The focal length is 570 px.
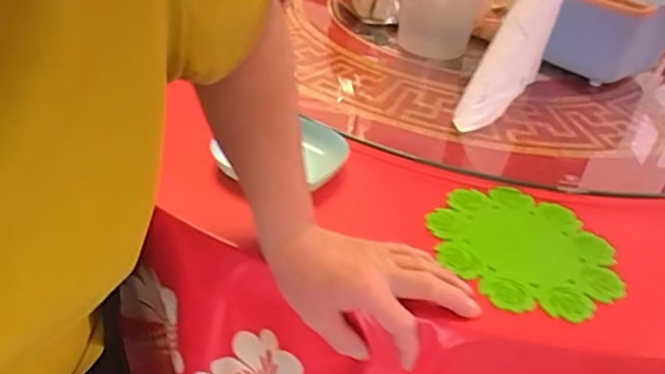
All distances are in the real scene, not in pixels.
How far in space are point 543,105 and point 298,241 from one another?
482 millimetres

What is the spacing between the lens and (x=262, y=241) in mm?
456

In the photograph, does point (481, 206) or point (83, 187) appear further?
point (481, 206)

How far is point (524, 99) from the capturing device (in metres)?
0.806

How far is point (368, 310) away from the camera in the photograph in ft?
1.445

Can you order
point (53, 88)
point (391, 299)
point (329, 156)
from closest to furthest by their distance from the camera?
point (53, 88) < point (391, 299) < point (329, 156)

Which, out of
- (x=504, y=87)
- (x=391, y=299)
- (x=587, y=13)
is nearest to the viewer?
(x=391, y=299)

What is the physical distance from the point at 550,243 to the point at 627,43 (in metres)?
0.400

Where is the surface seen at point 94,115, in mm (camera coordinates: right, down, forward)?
(-98, -29, 237)

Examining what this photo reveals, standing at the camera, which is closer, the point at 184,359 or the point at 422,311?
the point at 422,311

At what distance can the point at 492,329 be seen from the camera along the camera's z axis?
1.488ft

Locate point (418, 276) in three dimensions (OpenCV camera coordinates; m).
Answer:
(0.067, 0.070, 0.446)

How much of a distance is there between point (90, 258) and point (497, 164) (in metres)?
0.668

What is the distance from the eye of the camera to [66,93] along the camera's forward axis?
225 mm

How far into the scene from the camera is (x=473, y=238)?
537 mm

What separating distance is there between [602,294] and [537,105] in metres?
0.365

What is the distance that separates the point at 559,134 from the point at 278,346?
444mm

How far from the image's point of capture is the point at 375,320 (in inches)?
17.74

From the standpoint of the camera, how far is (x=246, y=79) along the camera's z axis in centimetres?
43.8

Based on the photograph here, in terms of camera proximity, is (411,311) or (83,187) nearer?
(83,187)

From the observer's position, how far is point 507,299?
472 millimetres

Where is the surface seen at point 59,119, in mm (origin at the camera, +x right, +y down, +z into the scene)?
(-107, -27, 225)

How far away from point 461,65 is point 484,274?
0.463m
